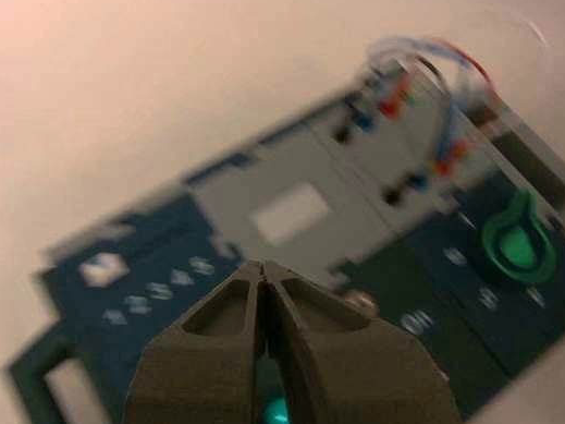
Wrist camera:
1. Is the spot at (540,325) or the spot at (415,71) the nearer one?
spot at (540,325)
2. Find the distance between the spot at (222,142) and the camera. I need it in cm. Just the number.
42.7
3. Tell me the distance from the camera to the spot at (390,208). I need it in cm. Just the number.
33.1
4. How far is the spot at (540,325) to the spot at (390,208)? I need it in cm. Just the number.
11.6
5. Quick one: the spot at (125,269) nearer the lens than the spot at (295,339)? True or false?
false
6. How far is the spot at (415,71) located from the spot at (222,142)? I need it in cm. Just the number.
17.2
7. How far is it from the spot at (125,269) over to the spot at (295,339)? I need it in cm. Just the number.
20.7
8. So how far away from us is the spot at (186,64) in this picture? I need it in cm. Just the number.
45.4
